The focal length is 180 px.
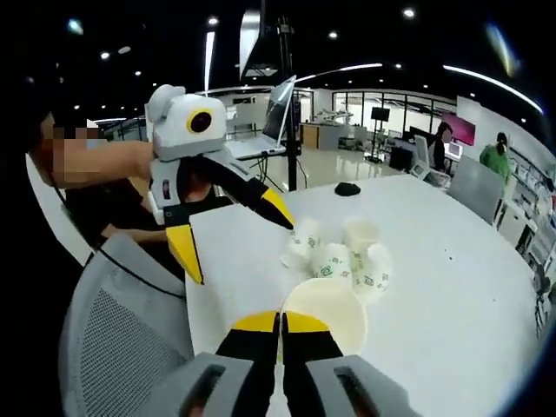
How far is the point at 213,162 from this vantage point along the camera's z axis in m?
0.19

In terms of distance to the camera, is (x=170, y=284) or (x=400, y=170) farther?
(x=400, y=170)

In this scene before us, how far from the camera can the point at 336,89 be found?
4.64 metres

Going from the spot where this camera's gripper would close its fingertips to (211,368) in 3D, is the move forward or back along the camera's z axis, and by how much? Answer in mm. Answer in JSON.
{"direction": "back", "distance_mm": 81}

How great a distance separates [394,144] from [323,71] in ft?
9.23

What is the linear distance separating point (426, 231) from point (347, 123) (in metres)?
5.00

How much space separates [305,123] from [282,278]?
5118 millimetres

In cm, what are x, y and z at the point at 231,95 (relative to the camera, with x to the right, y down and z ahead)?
(-152.0, -412.6, 475.4)

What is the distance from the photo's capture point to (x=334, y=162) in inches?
143.09

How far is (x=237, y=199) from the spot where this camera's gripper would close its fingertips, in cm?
12.8

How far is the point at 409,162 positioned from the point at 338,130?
2.11 meters

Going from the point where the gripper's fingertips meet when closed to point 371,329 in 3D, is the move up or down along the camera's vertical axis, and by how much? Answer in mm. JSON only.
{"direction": "down", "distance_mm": 112}

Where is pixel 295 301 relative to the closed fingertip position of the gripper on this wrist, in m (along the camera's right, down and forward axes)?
(0.002, 0.003, 0.000)

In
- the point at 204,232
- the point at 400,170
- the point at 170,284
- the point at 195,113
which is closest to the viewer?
the point at 195,113

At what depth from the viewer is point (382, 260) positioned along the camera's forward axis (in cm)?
24.2

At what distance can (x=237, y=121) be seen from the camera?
495.1 centimetres

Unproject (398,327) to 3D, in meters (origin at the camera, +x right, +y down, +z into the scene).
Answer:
(0.197, 0.171, 0.217)

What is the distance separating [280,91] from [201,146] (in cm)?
57.6

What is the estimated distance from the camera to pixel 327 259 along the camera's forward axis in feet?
0.92

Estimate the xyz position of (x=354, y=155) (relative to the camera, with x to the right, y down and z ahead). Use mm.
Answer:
(1969, -1732, 4205)

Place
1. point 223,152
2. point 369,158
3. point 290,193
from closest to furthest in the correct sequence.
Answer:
point 223,152
point 290,193
point 369,158

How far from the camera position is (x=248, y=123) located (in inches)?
199.45

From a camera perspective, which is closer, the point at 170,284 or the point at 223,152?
the point at 223,152

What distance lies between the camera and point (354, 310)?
120 mm

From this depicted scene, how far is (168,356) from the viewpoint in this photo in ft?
0.55

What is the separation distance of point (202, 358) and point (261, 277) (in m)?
0.28

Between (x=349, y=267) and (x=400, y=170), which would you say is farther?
(x=400, y=170)
